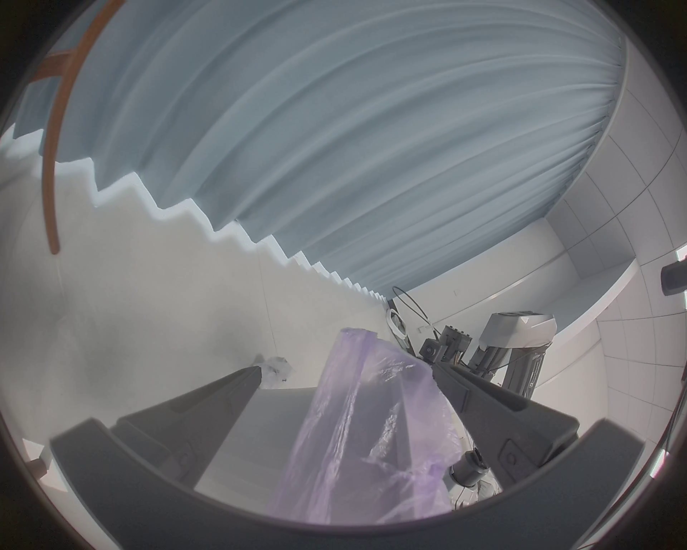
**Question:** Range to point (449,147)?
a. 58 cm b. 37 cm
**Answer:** a. 58 cm

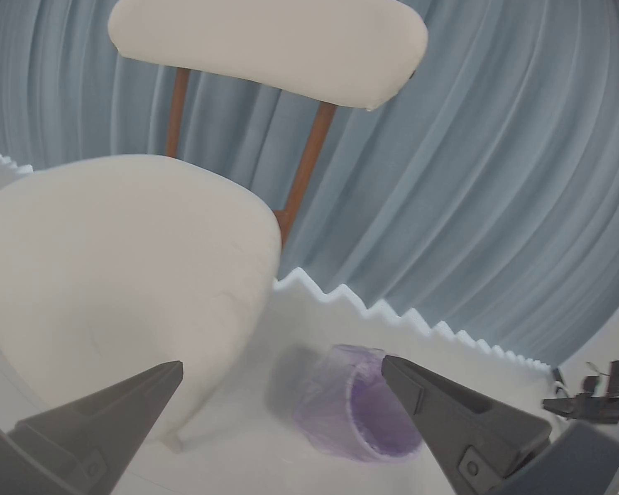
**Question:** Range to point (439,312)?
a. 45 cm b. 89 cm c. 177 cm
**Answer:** b. 89 cm

